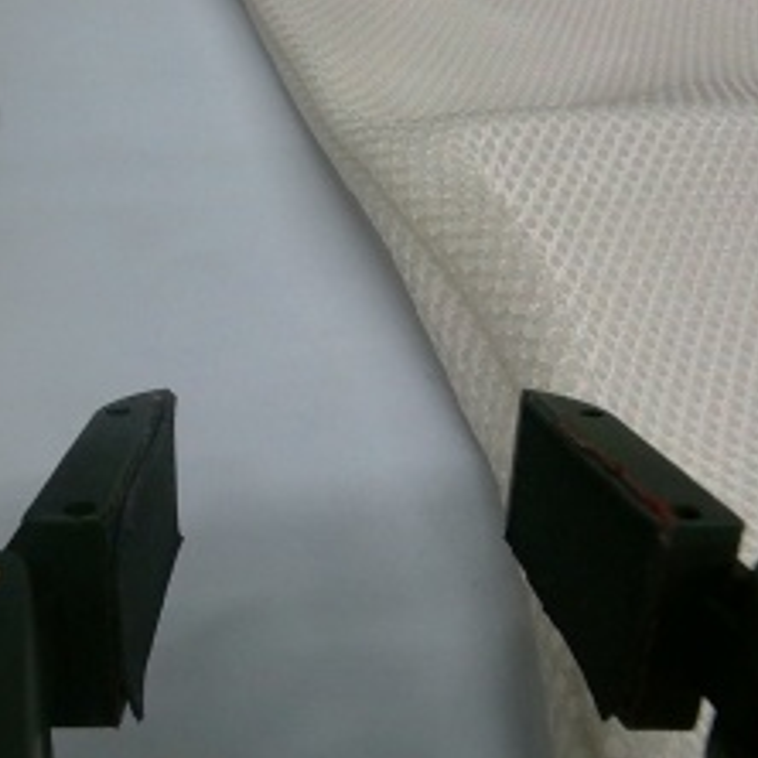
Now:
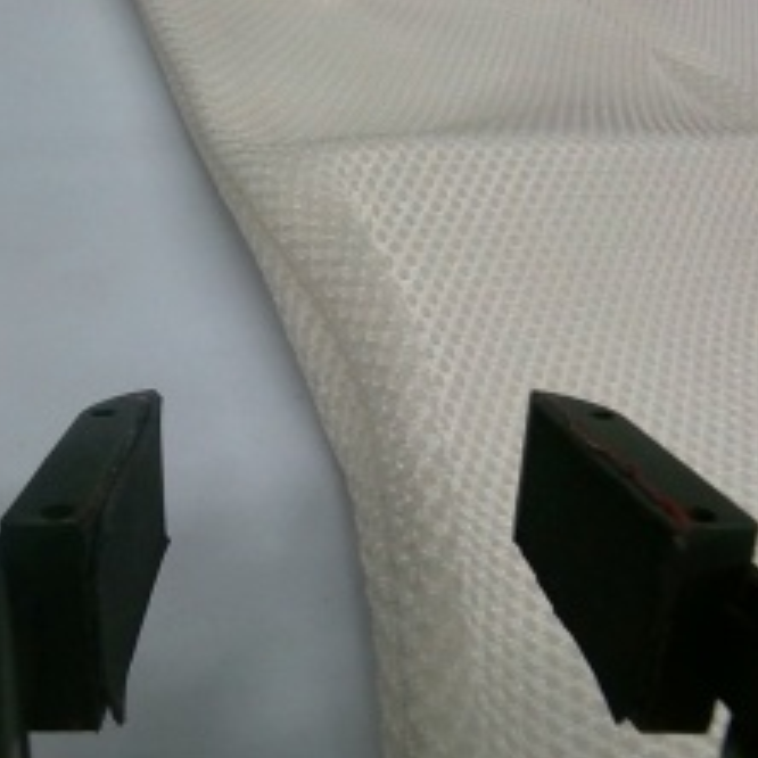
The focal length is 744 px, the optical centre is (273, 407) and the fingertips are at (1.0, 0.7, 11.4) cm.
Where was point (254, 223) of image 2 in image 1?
[379, 201]
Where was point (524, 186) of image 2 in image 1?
[663, 159]
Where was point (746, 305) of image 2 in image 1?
out of view
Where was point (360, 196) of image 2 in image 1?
[492, 170]
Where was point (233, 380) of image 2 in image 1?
[364, 360]
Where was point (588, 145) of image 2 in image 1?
[732, 116]
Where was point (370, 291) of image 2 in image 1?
[513, 264]
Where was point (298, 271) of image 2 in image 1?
[430, 246]
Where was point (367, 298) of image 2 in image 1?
[509, 270]
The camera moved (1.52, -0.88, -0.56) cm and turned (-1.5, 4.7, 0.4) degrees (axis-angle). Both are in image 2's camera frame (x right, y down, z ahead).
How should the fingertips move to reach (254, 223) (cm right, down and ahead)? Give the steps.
In image 1: (379, 201)
Lens distortion: small
With the camera's turn undone = (379, 201) rotated by (1.5, -4.7, -0.4) degrees = (316, 181)
Disparity in x = 316 − 254 = 62 px
Pixels from centre = 316 − 273 = 43 px
Depth = (focal length × move right − pixels from centre × move ahead) / disparity = (744 × 1.52 − 43 × (-0.56)) / 62 = (1130.88 − (-24.08)) / 62 = 1154.96 / 62 = 18.6 cm
Right of the camera = (x − centre x) × depth / focal length = (254 − 273) × 18.6 / 744 = -0.5 cm
Down from the camera = (y − centre y) × depth / focal length = (223 − 407) × 18.6 / 744 = -4.6 cm
From the fingertips = (right, down, depth) − fingertips = (-0.5, -4.6, 18.6) − (1.0, 0.7, 11.4) = (-1.5, -5.3, 7.2) cm
Between the fingers? no
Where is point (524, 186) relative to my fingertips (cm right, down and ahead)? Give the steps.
In image 1: (663, 159)
Lens distortion: small
With the camera's turn undone = (663, 159) rotated by (1.5, -4.7, -0.4) degrees = (590, 145)
Disparity in x = 590 − 524 = 66 px
Pixels from centre = 590 − 273 = 317 px
Depth = (focal length × move right − pixels from centre × move ahead) / disparity = (744 × 1.52 − 317 × (-0.56)) / 66 = (1130.88 − (-177.52)) / 66 = 1308.4 / 66 = 19.8 cm
Right of the camera = (x − centre x) × depth / focal length = (524 − 273) × 19.8 / 744 = 6.7 cm
Down from the camera = (y − centre y) × depth / focal length = (186 − 407) × 19.8 / 744 = -5.9 cm
From the fingertips = (right, down, depth) − fingertips = (6.7, -5.9, 19.8) − (1.0, 0.7, 11.4) = (5.7, -6.6, 8.4) cm
Between the fingers? no
